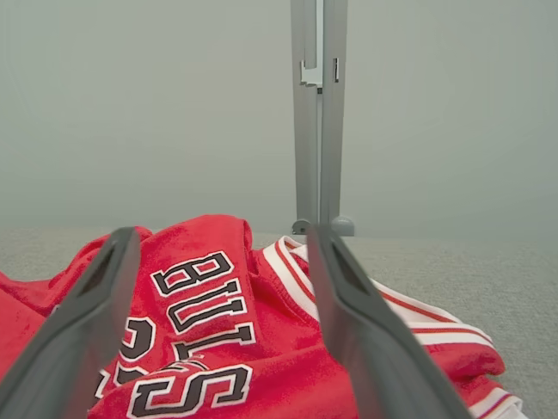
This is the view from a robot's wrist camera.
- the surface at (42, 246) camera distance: 438 millimeters
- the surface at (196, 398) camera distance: 230 millimeters
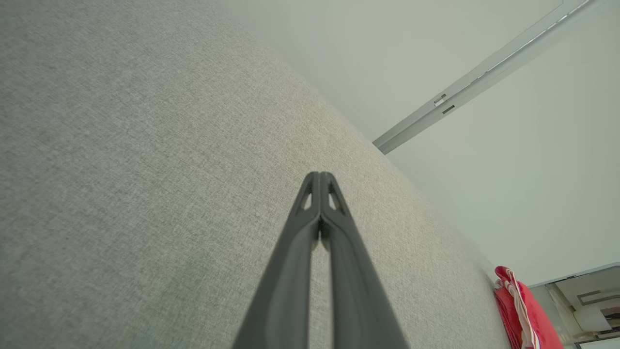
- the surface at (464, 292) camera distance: 356 millimeters
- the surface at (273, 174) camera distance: 218 millimeters
